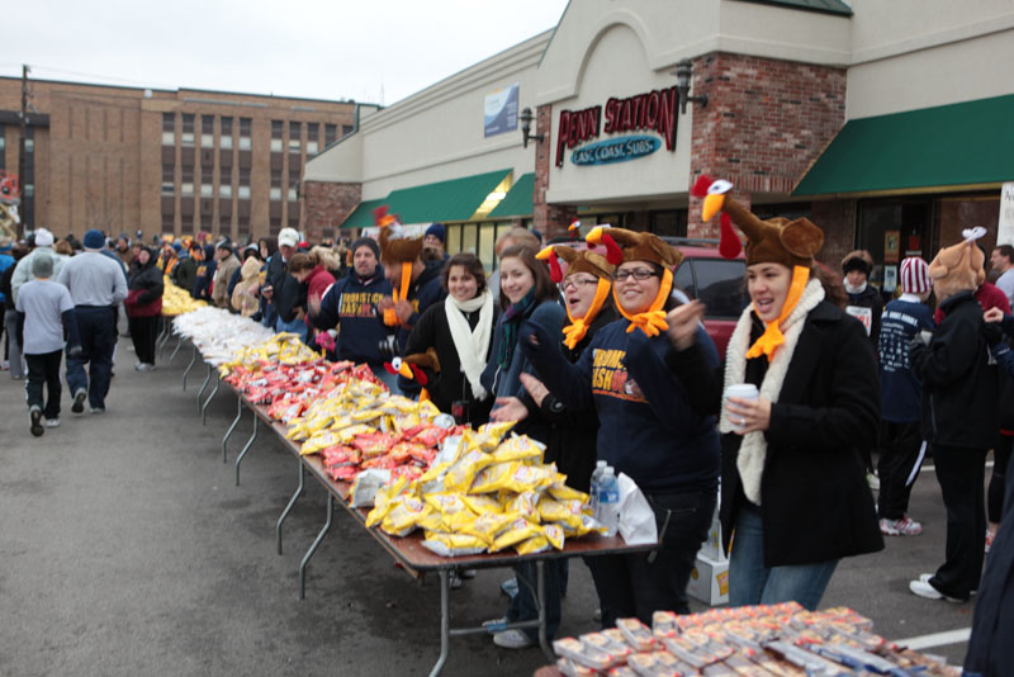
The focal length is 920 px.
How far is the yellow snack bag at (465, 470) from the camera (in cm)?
391.5
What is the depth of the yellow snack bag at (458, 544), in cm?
353.6
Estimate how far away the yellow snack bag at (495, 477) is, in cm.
389.1
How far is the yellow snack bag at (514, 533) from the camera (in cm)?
358.4
